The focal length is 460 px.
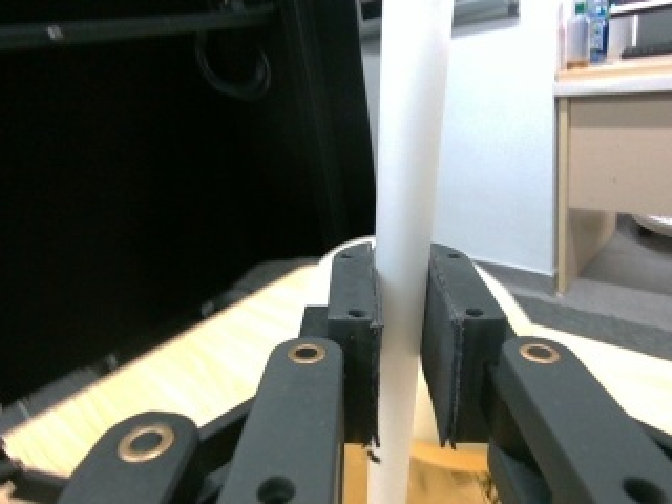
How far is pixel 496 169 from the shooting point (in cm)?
152.4

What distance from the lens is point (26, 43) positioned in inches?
41.60

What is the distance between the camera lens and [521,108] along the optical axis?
4.533 feet

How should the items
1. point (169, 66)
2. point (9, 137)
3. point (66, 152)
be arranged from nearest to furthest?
point (9, 137) → point (66, 152) → point (169, 66)

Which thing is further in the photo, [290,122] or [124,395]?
[290,122]

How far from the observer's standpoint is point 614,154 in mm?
1246

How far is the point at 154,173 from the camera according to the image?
4.499ft

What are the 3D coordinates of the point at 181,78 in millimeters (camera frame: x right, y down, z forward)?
(-458, -517, 1380)

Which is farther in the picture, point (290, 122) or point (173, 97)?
point (290, 122)

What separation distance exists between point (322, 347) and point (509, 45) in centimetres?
150.6

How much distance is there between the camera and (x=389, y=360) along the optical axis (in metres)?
0.11

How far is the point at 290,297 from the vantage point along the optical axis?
0.62 metres

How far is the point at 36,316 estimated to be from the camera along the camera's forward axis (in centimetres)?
121.2

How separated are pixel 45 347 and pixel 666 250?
6.759 ft

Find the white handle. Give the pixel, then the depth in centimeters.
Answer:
(408, 158), 8.7 centimeters

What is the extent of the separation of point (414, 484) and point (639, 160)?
4.271 feet

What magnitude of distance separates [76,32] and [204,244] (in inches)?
26.99

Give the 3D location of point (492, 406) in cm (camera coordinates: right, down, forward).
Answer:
(2.8, 2.7, 7.9)
